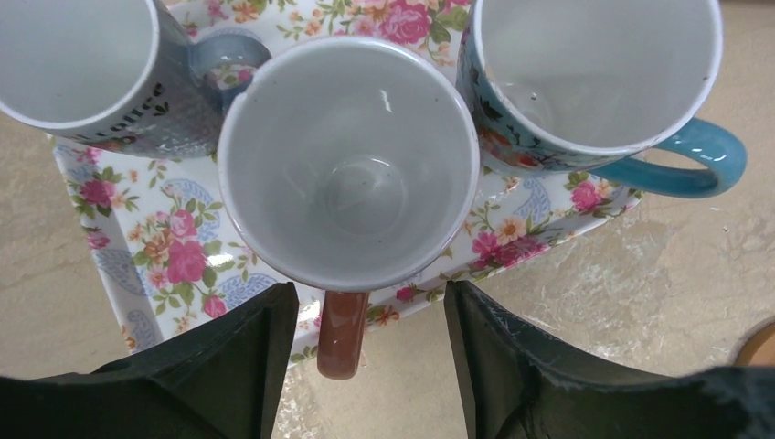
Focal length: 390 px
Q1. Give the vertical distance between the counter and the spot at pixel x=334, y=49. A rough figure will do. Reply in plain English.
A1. Its height is 11 centimetres.

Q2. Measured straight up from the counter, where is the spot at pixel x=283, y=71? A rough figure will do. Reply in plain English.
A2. Its height is 11 centimetres.

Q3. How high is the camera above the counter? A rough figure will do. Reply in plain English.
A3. It's 23 centimetres up.

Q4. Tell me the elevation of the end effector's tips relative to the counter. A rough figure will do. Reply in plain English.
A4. I'd estimate 8 centimetres.

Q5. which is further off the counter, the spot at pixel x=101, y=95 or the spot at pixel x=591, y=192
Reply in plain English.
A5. It's the spot at pixel x=101, y=95.

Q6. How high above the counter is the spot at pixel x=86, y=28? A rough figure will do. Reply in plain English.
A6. Its height is 7 centimetres.

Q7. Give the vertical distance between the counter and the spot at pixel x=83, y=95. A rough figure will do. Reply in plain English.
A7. Its height is 6 centimetres.

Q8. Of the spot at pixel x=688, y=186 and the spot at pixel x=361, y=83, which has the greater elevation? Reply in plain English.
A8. It's the spot at pixel x=361, y=83.

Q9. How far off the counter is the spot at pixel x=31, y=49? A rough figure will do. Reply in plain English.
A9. It's 8 centimetres up.

